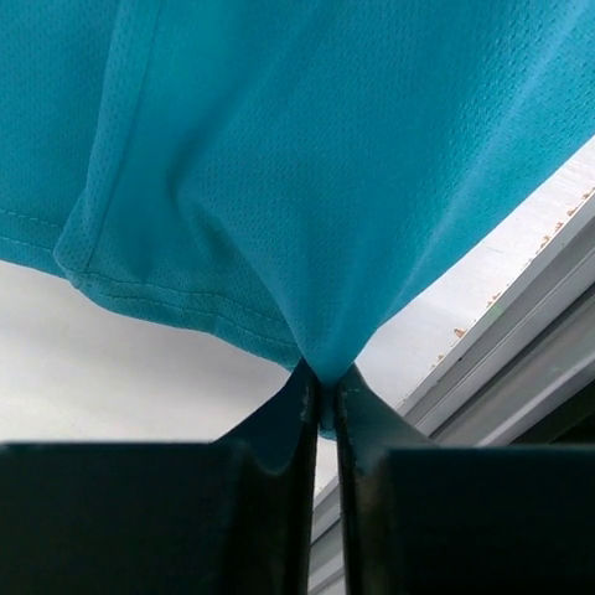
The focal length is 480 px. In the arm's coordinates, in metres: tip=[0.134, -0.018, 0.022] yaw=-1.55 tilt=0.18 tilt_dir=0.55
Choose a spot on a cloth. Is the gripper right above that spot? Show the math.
Cloth: at (251, 172)
Spot straight below the gripper: (327, 327)
Gap right in the image ≈ -0.017 m
Gap up in the image ≈ 0.059 m
Image right, in the arm's axes = (cos(yaw), sin(yaw)) = (cos(-1.55), sin(-1.55)) = (0.021, -1.000)
Image up, in the arm's axes = (-sin(yaw), cos(yaw)) = (1.000, 0.021)
Move = gap right * image right + gap up * image up = -0.017 * (0.021, -1.000) + 0.059 * (1.000, 0.021) = (0.059, 0.018) m
Goal = tip + move = (0.134, -0.018) + (0.059, 0.018) = (0.193, 0.000) m
Length of the move = sqrt(0.059^2 + 0.018^2) = 0.062 m
Lined up (within 0.02 m)? 0.062 >= 0.02, so no
